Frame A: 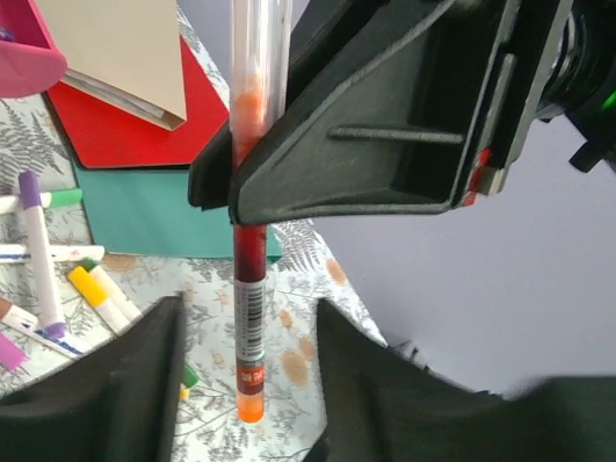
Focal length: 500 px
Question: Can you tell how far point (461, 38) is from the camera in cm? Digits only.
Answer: 15.1

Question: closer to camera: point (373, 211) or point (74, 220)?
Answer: point (373, 211)

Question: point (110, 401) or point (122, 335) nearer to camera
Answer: point (110, 401)

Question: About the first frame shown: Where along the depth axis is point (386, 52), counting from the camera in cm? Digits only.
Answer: 13.0

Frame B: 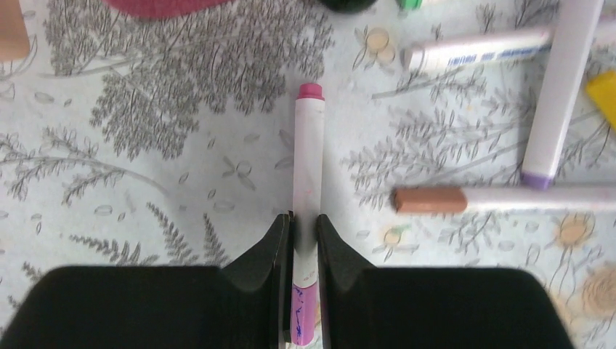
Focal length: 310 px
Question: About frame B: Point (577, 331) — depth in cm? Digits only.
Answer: 15.9

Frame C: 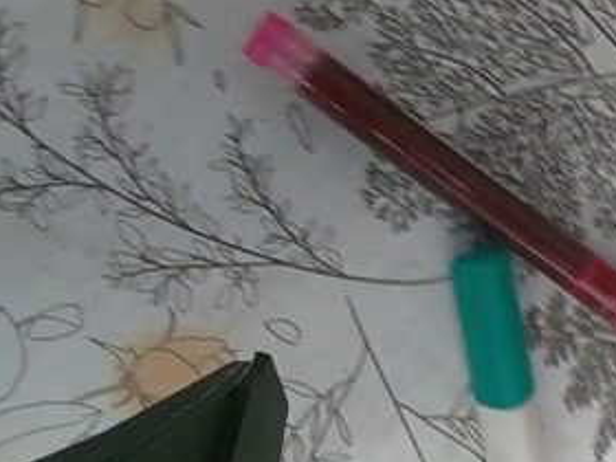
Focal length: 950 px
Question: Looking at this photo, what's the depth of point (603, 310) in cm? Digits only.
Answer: 18.1

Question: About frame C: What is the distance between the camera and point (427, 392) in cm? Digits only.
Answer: 19.2

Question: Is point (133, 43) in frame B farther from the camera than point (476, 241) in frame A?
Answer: nope

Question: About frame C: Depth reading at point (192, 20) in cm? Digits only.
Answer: 17.8

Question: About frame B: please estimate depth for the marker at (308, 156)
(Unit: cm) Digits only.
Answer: 14.2

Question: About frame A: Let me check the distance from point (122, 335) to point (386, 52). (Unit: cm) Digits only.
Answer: 9.4

